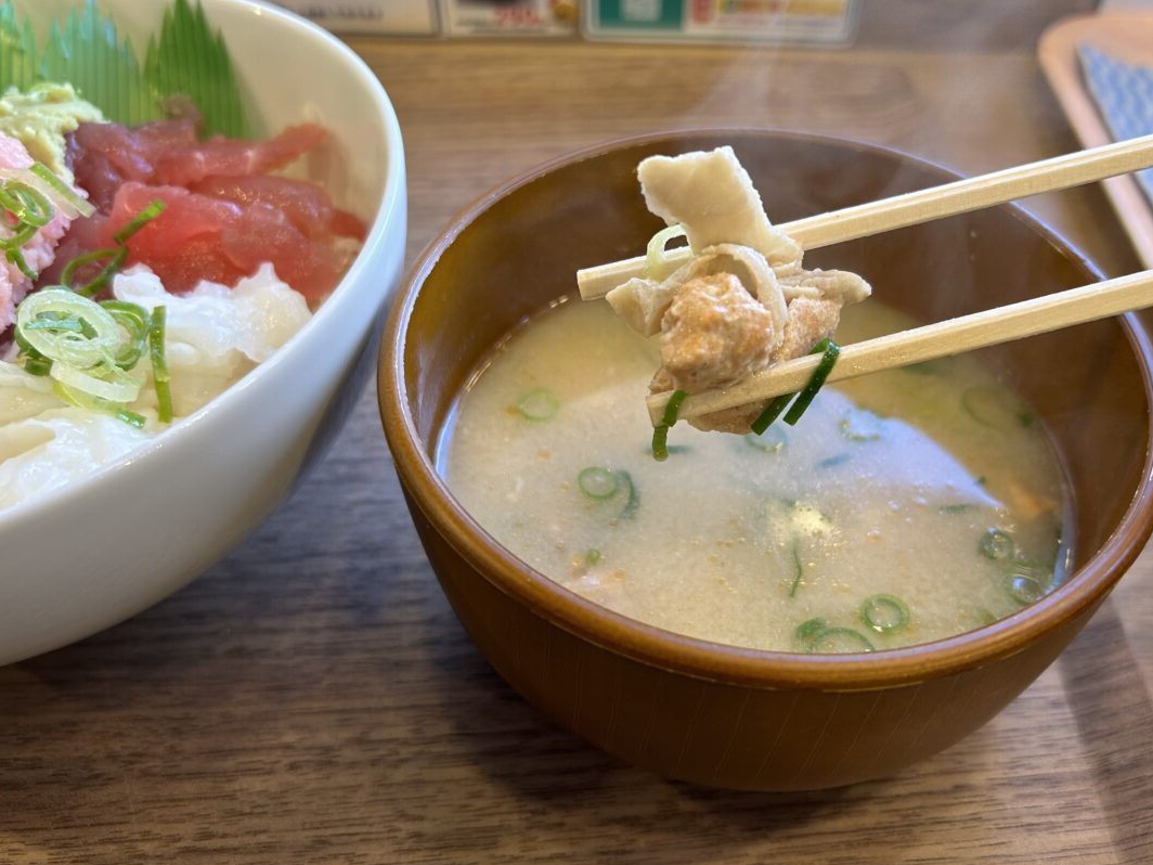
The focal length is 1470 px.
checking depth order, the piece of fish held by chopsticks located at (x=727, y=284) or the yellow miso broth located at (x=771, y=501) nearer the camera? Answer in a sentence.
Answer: From the camera's viewpoint, the closer of the piece of fish held by chopsticks located at (x=727, y=284) and the yellow miso broth located at (x=771, y=501) is the piece of fish held by chopsticks.
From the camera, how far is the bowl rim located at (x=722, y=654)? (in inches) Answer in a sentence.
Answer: From the lens, the bowl rim located at (x=722, y=654) is about 7.9 inches away.
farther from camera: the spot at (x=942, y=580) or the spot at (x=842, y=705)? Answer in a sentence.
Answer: Comparing the spot at (x=842, y=705) and the spot at (x=942, y=580), the more distant object is the spot at (x=942, y=580).
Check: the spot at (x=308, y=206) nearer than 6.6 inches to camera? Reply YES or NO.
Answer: NO.
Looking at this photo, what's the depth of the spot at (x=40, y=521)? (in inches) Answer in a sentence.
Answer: Along the camera's viewing axis, the spot at (x=40, y=521) is 8.2 inches out.
